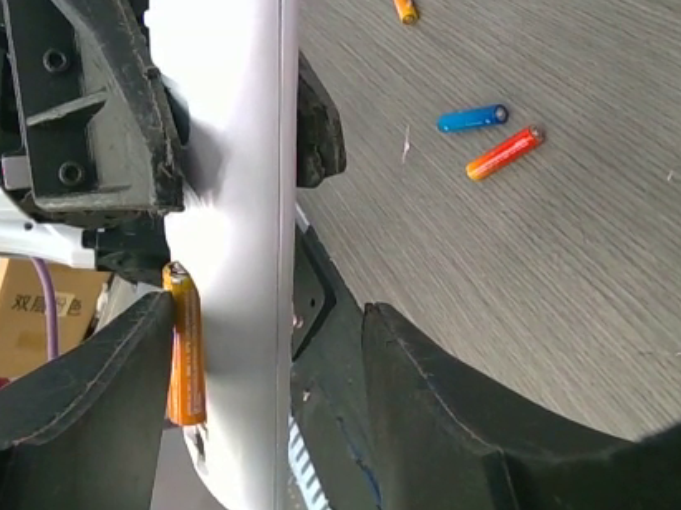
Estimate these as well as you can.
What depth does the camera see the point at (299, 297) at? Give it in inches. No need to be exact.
It's roughly 18 inches from the lens.

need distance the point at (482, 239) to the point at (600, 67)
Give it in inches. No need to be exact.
My estimate is 4 inches.

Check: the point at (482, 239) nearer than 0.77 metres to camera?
Yes.

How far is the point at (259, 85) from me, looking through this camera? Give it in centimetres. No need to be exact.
Its depth is about 11 centimetres.

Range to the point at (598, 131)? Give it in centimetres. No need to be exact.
That's 29 centimetres.

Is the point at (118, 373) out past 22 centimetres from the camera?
No.

